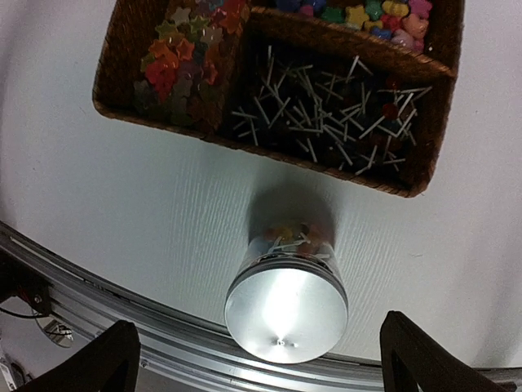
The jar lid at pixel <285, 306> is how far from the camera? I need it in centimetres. approximately 17.0 centimetres
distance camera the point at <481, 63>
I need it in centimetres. approximately 20.2 centimetres
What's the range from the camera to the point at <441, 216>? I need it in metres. approximately 0.244 metres
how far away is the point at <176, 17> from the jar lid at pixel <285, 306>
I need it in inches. approximately 10.7 inches
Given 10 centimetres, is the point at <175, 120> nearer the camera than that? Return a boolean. false
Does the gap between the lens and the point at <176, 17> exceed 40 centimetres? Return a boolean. false
